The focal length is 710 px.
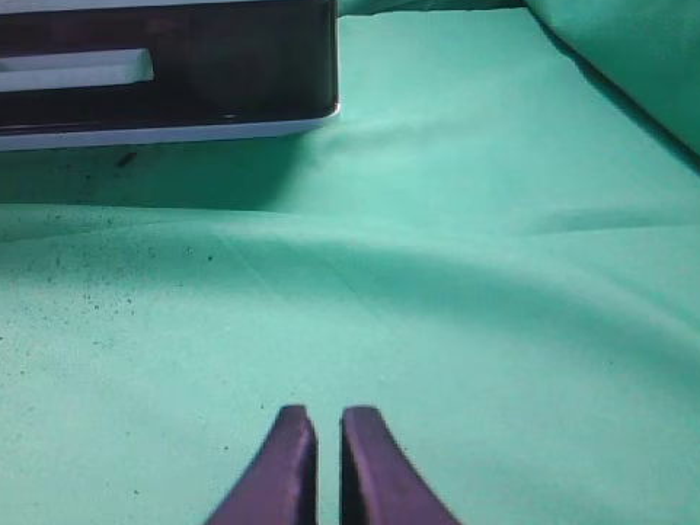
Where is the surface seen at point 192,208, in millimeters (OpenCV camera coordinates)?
(-94, -32, 421)

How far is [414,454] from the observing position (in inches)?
10.81

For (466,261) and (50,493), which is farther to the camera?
(466,261)

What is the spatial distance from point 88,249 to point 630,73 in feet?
1.220

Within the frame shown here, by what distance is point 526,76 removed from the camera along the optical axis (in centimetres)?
55.2

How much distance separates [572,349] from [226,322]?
0.155 metres

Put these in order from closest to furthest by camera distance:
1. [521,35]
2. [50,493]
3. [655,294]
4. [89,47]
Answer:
1. [50,493]
2. [655,294]
3. [89,47]
4. [521,35]

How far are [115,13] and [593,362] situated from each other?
1.115 ft

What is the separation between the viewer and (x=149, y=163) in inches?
18.30

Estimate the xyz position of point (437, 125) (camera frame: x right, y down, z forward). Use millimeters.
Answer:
(60, -95, 494)

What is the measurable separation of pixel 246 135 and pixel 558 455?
306mm

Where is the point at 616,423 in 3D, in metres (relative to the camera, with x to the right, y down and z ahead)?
(0.103, 0.062, 0.283)

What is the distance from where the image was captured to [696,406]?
28.7 cm

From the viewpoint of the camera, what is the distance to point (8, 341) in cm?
33.0

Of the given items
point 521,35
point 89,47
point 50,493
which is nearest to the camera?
point 50,493

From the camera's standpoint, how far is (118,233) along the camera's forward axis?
1.279 ft

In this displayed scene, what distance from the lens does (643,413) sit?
28.6 cm

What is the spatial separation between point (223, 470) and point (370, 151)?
0.838ft

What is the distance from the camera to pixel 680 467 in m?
0.267

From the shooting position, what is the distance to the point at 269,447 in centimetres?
9.8

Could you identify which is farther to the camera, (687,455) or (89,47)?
(89,47)

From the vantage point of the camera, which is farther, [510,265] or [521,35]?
[521,35]

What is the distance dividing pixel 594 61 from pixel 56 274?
1.349 ft
